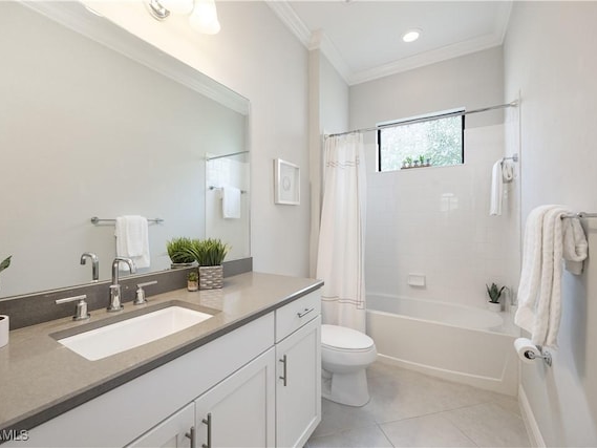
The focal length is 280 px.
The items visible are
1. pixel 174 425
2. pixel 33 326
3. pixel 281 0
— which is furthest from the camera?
pixel 281 0

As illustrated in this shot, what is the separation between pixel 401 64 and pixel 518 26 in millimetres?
1084

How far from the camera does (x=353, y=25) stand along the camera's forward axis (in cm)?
231

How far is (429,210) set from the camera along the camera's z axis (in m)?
2.86

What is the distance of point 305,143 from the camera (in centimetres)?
248

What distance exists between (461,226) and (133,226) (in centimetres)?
273

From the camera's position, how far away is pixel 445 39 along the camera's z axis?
8.36 ft

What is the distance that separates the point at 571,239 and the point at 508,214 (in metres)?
1.67

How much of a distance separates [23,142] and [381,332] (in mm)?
2486

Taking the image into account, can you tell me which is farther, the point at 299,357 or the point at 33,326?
the point at 299,357

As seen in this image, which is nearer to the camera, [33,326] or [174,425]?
[174,425]

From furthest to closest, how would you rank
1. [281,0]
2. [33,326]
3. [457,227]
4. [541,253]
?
1. [457,227]
2. [281,0]
3. [541,253]
4. [33,326]

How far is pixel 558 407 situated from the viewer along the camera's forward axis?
1.21 meters

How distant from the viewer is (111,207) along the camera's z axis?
113cm

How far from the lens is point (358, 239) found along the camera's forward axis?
94.2 inches

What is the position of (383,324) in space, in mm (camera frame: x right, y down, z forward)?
(710, 847, 2384)

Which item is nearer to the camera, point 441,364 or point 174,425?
point 174,425

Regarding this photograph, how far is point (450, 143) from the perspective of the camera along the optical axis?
2.84 metres

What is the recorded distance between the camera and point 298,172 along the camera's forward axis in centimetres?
233

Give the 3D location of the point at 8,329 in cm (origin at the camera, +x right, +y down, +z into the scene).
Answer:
(-83, 30, 78)

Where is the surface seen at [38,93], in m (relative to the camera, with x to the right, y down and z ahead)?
(-0.89, -0.44, 0.93)

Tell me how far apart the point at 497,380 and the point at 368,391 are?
90 centimetres

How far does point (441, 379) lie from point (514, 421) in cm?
48
